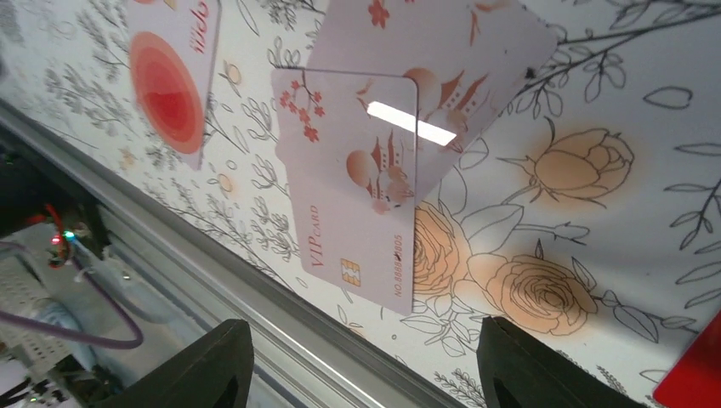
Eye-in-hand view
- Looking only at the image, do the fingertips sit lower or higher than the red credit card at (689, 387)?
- higher
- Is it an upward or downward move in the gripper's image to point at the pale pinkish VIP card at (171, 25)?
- up
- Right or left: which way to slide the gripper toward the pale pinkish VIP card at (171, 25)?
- left
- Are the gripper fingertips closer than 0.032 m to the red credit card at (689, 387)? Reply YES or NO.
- NO
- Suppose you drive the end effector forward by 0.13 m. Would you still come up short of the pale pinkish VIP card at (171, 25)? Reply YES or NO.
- NO
